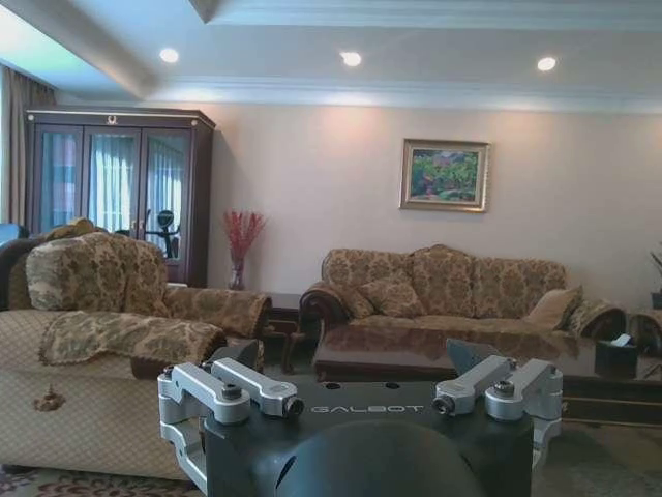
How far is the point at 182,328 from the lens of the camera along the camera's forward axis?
151.9cm

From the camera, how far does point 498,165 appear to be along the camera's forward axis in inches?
148.28

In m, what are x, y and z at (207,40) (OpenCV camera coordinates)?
(-0.973, -1.654, 3.154)

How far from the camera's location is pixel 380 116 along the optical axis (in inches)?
150.09

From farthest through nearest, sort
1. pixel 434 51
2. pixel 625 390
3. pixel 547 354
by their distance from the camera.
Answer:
pixel 434 51, pixel 547 354, pixel 625 390

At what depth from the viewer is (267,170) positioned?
12.733 ft

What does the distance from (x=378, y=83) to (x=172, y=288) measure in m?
2.607

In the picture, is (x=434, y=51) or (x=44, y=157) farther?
(x=44, y=157)

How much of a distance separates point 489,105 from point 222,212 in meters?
2.693

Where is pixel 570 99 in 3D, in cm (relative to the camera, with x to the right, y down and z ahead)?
(218.3, -141.1, 371.7)

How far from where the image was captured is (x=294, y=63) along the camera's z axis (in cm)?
350.3

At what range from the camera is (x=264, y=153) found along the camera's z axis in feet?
12.723

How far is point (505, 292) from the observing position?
342.4 cm

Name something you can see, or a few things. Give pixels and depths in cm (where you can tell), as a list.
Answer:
- framed painting (444, 173): 378.2 cm
- armchair (93, 342): 145.5 cm
- dark glass-door cabinet (114, 186)

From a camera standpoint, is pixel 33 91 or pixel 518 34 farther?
pixel 33 91

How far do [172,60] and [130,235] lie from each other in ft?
5.091

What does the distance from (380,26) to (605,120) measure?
2.370 m

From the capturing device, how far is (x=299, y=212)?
3.873 metres
